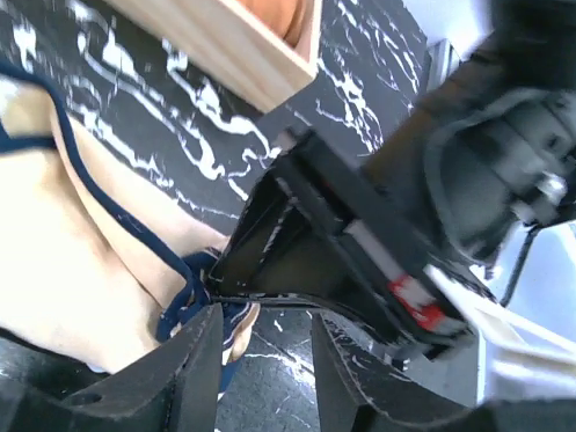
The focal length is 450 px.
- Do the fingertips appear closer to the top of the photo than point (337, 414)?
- Yes.
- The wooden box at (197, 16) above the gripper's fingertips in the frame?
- Yes.
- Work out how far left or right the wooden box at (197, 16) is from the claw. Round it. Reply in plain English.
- In the left-right direction, the wooden box at (197, 16) is displaced from the claw by 4 cm left.
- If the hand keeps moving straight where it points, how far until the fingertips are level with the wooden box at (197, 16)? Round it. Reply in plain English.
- The gripper's remaining advance to be level with the wooden box at (197, 16) is 20 cm.
